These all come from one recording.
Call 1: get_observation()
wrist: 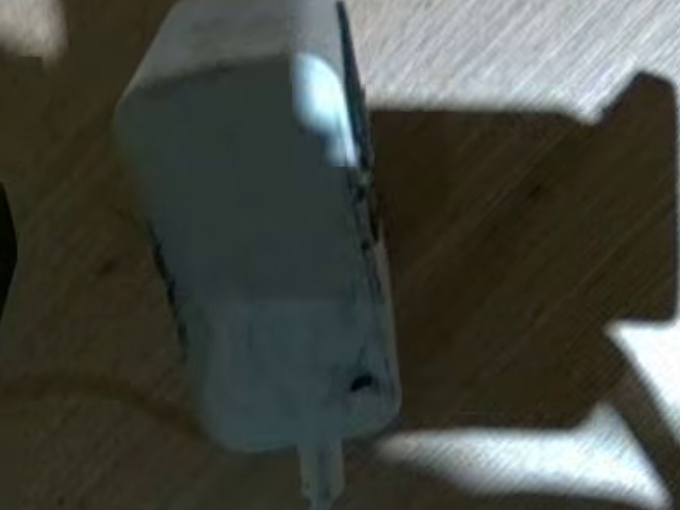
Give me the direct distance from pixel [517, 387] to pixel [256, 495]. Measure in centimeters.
5
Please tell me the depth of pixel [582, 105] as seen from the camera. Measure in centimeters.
19
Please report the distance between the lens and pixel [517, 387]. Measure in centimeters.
20
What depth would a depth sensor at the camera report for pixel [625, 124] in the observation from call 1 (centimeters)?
20
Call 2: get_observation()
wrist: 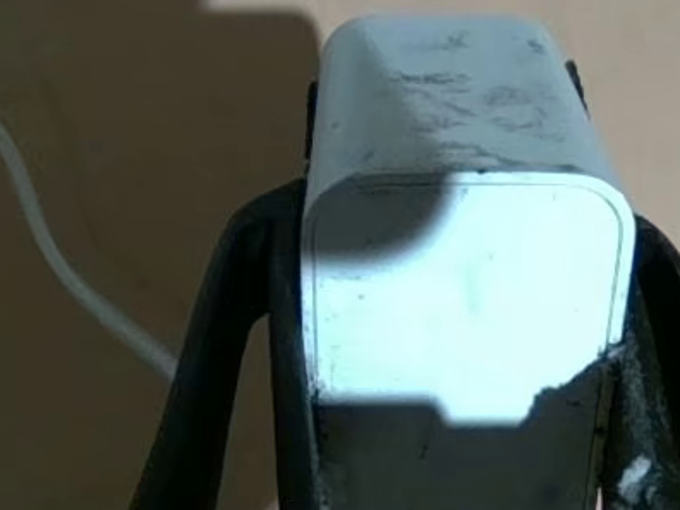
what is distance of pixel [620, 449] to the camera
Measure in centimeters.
10
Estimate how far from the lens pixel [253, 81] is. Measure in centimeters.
27
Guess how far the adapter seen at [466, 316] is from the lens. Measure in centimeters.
10
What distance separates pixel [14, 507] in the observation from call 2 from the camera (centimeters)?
25
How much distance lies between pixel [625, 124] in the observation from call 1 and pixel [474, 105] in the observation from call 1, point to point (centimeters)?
3
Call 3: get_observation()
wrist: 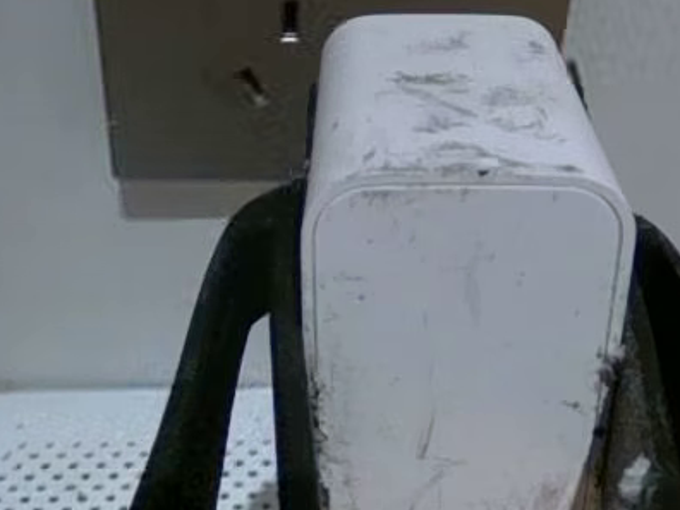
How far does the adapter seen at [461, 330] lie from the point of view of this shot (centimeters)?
10
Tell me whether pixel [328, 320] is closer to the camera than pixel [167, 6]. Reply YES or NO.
YES.
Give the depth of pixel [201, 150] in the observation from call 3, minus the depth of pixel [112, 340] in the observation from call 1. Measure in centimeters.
5
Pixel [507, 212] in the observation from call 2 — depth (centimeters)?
10
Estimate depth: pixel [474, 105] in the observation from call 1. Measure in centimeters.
19
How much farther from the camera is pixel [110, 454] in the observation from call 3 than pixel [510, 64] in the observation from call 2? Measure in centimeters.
16
